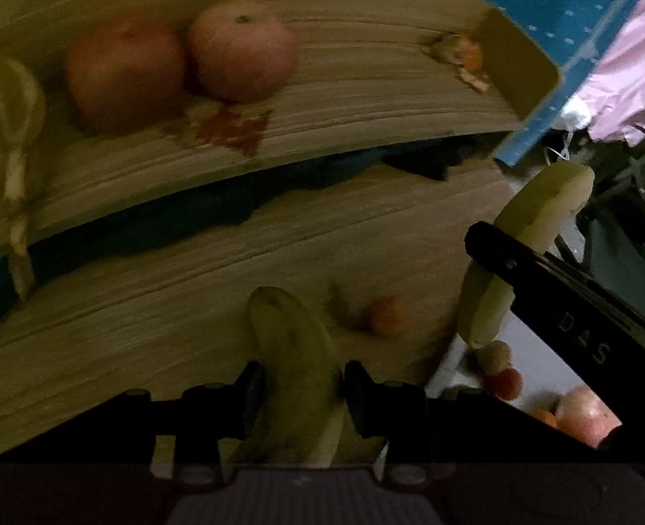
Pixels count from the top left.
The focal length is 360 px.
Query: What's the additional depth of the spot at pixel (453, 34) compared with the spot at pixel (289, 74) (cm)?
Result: 9.0 centimetres
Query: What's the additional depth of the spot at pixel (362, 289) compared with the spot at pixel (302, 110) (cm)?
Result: 4.0 centimetres
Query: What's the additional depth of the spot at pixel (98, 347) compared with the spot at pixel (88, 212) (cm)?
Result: 3.1 centimetres
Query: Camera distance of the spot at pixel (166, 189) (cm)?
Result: 17.8 centimetres
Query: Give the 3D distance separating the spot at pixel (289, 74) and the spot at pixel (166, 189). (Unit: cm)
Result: 9.9 centimetres
